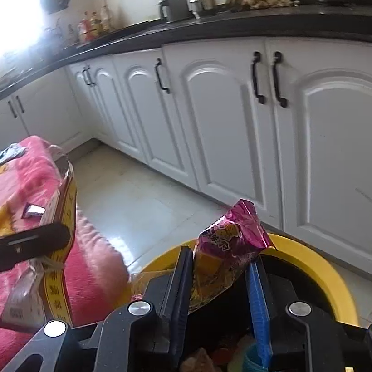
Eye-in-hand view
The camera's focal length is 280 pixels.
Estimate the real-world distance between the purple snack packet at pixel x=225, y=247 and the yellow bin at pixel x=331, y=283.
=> 0.213 m
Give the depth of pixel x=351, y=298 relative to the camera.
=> 0.227 m
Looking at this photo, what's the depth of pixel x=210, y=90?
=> 0.741 m
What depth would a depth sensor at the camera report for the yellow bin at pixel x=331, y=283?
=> 0.254 m
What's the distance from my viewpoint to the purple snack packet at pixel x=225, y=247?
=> 0.112 m
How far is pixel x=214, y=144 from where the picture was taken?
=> 0.874 m
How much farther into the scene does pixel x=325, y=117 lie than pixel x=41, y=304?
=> 0.363 m
